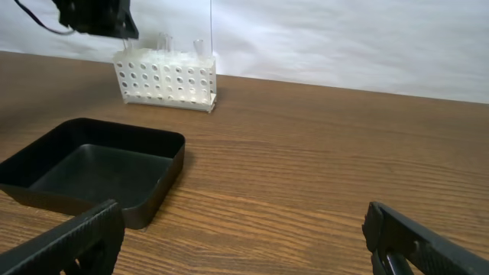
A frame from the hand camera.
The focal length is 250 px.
### If the camera panned right, would the black tray located at (x=97, y=160)'s distance from the centre of the view grow?
yes

### Could the gripper sweep through the whole right half of the photo and hit the part of the black tray located at (x=97, y=160)?
no

